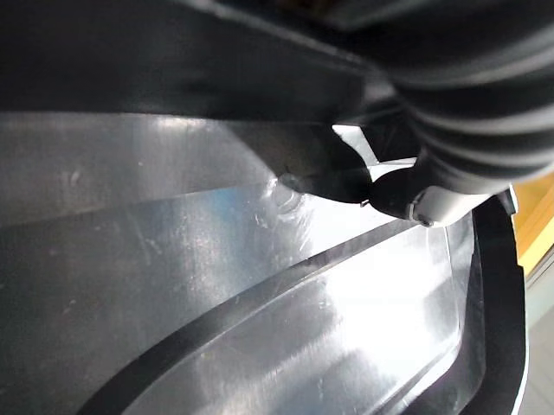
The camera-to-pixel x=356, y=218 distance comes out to 10.4 cm.
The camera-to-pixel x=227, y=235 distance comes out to 7.0 cm.
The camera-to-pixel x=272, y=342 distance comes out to 7.9 cm.
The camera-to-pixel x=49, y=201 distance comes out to 5.0 cm.
